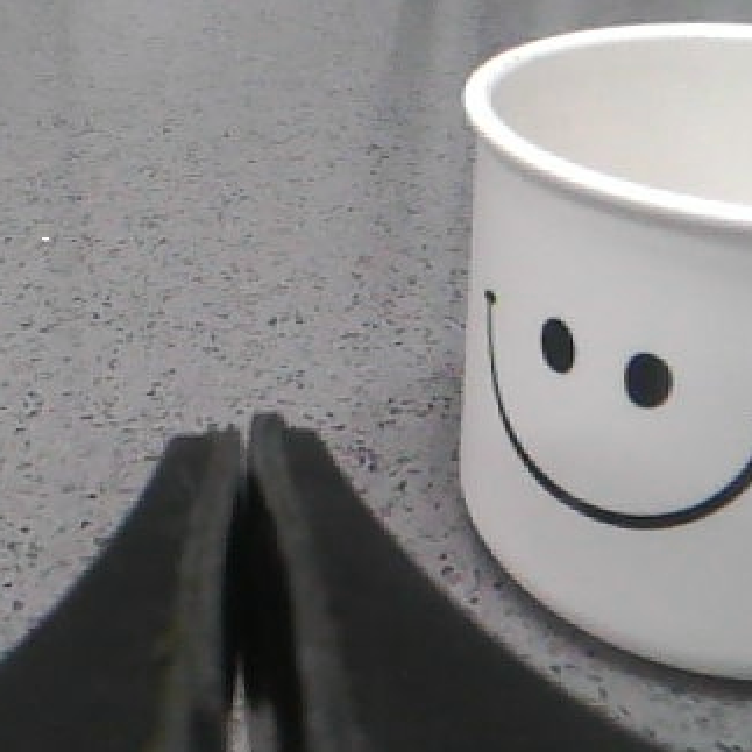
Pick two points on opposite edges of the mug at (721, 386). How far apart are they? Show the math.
Actual size ≈ 11.8 cm
Opposite edges: (721, 24), (721, 678)
Apparent size = 678 - 24 = 654 px
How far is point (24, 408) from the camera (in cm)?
25.9
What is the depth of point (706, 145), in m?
0.225
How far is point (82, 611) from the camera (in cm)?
8.1
